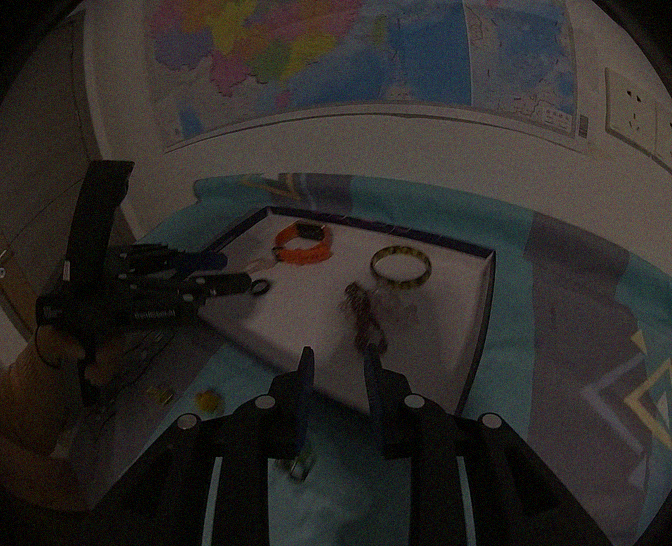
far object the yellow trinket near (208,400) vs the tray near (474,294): tray
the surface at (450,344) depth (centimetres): 18.4
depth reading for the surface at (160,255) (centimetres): 19.1
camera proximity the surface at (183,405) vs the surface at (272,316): surface at (183,405)
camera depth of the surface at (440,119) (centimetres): 24.3
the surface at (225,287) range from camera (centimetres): 18.7
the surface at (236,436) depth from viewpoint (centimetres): 6.0
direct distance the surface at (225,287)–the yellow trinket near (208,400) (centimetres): 8.9
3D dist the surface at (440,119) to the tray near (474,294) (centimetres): 21.2
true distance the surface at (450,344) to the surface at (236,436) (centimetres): 17.0
